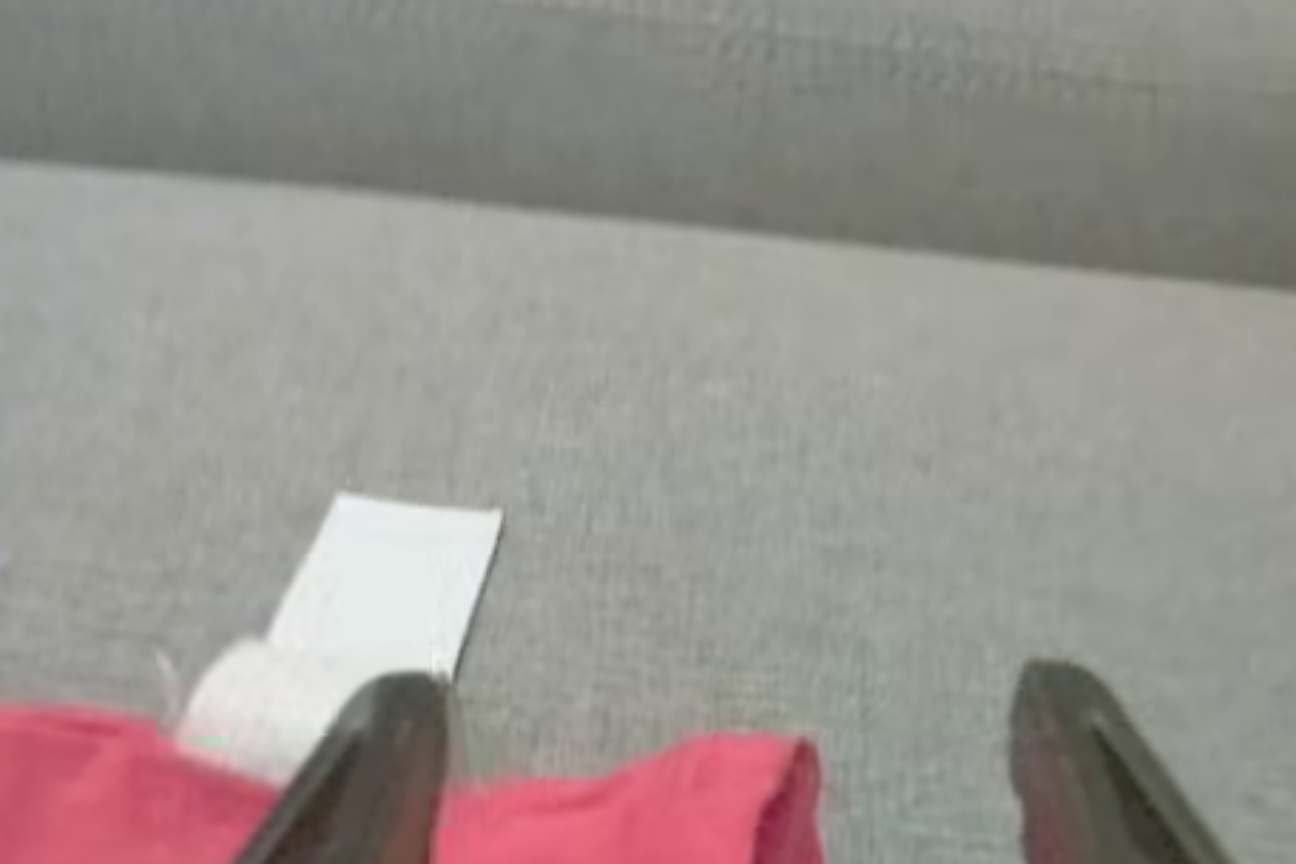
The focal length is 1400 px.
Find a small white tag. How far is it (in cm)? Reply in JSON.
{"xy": [393, 575], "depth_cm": 20.1}
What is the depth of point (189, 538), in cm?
20.2
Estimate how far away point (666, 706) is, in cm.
19.0
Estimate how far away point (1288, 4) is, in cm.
40.7
